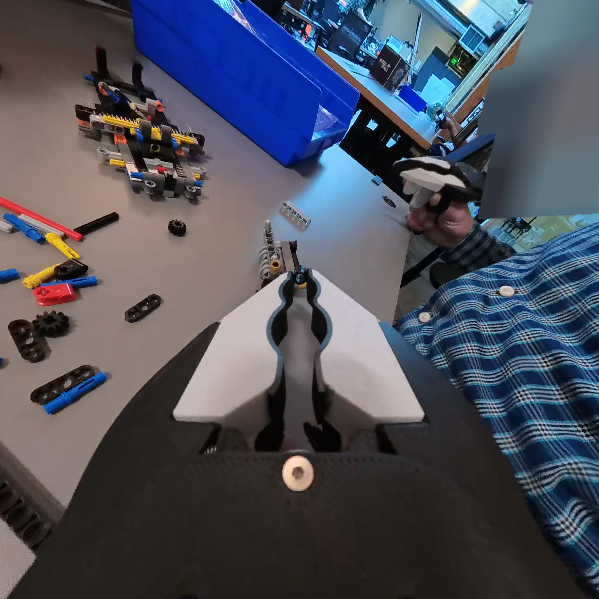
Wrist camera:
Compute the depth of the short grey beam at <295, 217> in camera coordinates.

12.0 inches

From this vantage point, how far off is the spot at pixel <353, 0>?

162.4 inches

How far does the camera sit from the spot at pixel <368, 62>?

174.9 inches

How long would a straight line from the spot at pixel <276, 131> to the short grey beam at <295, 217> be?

5.3 inches

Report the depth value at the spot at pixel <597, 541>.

4.7 inches

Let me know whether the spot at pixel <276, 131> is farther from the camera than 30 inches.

Nope

